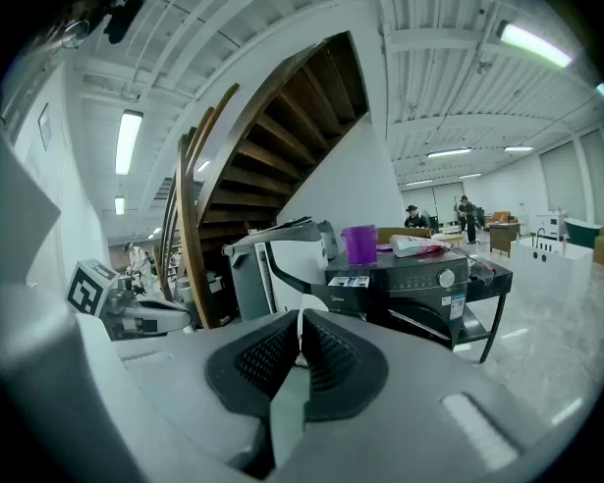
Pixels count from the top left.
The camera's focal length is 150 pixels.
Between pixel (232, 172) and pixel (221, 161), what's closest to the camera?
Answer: Pixel (221, 161)
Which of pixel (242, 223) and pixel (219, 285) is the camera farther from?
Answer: Pixel (242, 223)
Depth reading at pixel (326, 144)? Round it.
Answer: 1.7 m
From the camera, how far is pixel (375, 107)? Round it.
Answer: 1.3 m
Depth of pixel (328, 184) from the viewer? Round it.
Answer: 2.0 m
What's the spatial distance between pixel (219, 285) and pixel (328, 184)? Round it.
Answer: 2.0 m
